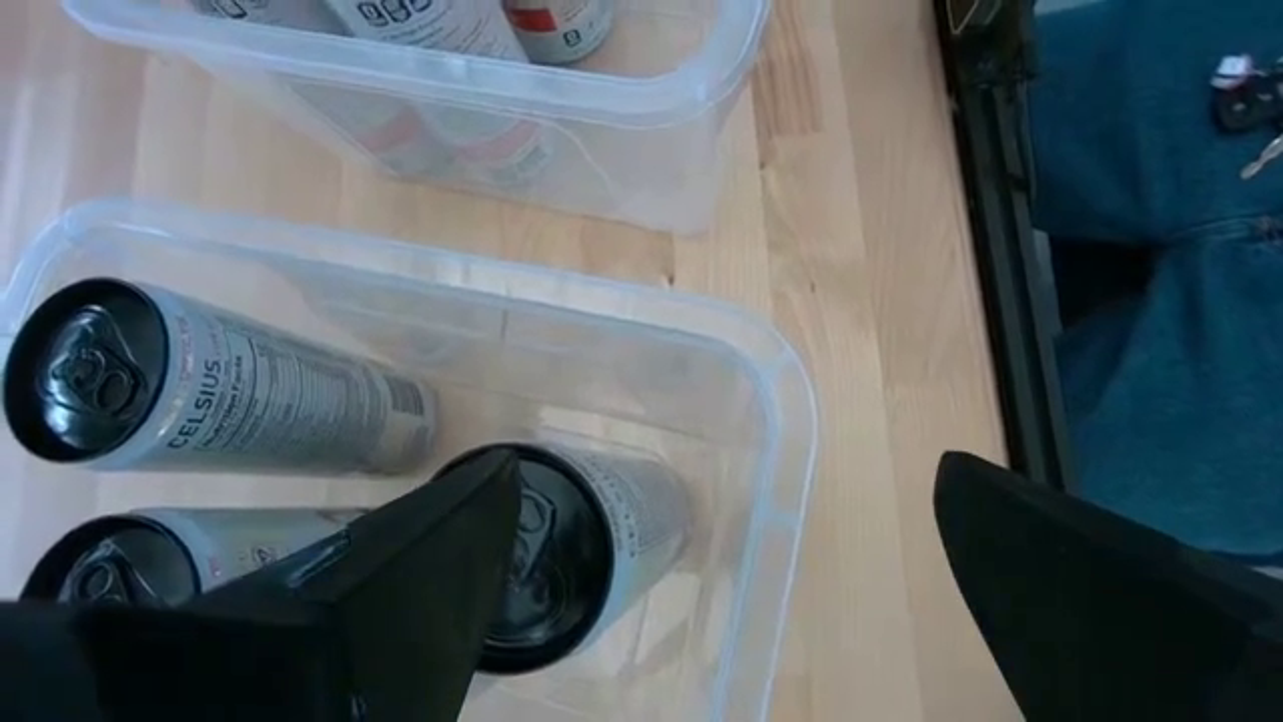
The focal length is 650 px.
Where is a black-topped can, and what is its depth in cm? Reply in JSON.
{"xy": [153, 382], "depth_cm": 18.5}
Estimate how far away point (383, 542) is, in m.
0.072
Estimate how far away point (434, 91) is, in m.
0.207
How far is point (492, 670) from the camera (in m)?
0.152
